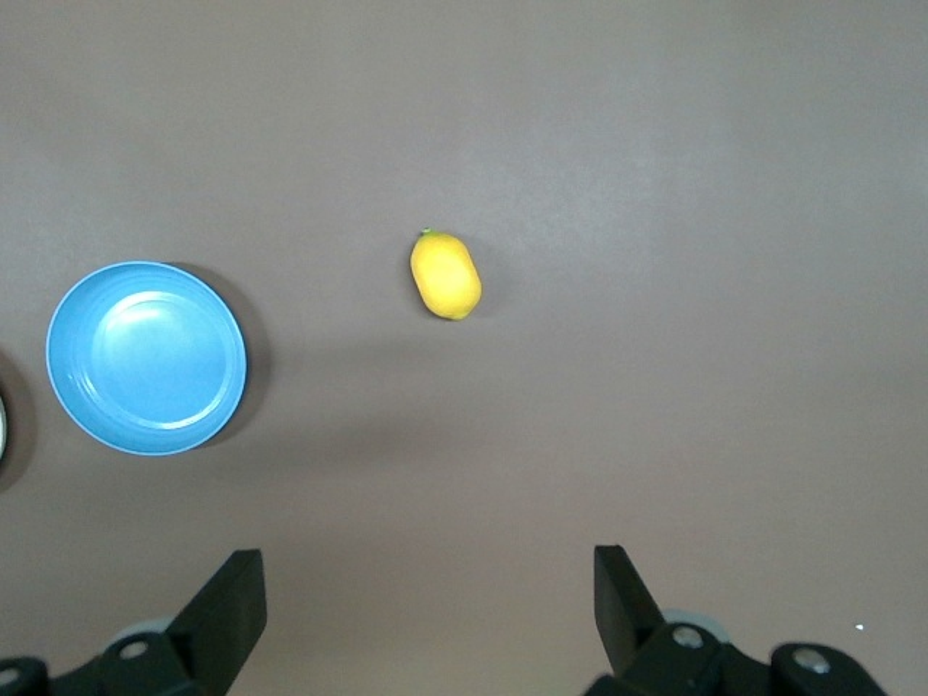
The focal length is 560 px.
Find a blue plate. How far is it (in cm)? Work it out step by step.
Position in the image: (147, 347)
Opposite edges: (47, 358), (245, 358)
Size in pixels = 245 - 47 = 198 px
True size: about 19.7 cm
Distance from the camera = focal length * true size / size in pixels = 560 * 19.7 / 198 = 55.7 cm
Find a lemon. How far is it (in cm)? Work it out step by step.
Position in the image: (445, 276)
Opposite edges: (426, 228), (462, 318)
Size in pixels = sqrt((462 - 426)^2 + (318 - 228)^2) = 97 px
True size: about 9.8 cm
Distance from the camera = focal length * true size / size in pixels = 560 * 9.8 / 97 = 56.6 cm
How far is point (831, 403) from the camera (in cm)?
60.1
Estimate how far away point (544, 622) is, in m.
0.63
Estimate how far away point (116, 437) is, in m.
0.58
